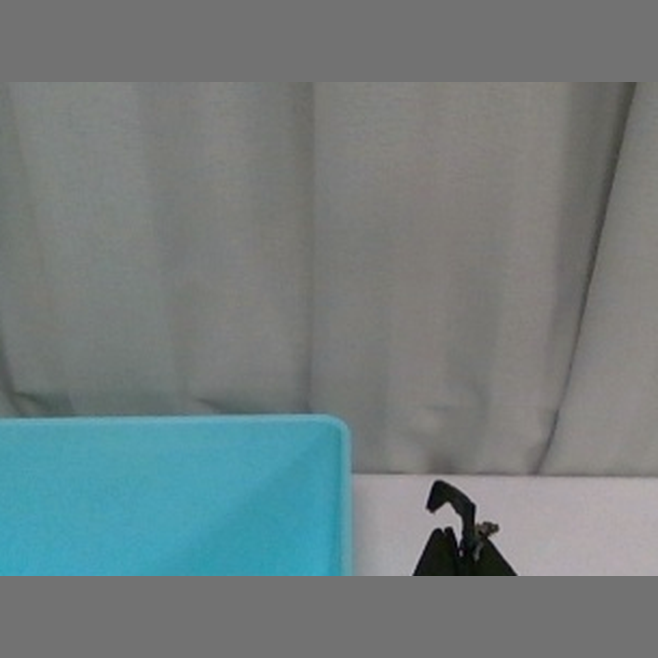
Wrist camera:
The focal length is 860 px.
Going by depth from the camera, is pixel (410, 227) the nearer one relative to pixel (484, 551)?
Nope
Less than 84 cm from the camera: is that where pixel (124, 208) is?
Yep
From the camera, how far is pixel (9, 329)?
The depth of pixel (9, 329) is 44.3 cm.
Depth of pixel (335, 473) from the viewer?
Along the camera's viewing axis, pixel (335, 473) is 39.4 cm out.
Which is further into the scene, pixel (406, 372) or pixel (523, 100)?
Depth comparison of pixel (406, 372) and pixel (523, 100): the farther is pixel (406, 372).
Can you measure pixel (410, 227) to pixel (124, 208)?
Taking depth into account, pixel (410, 227) and pixel (124, 208) are 12.9 cm apart.
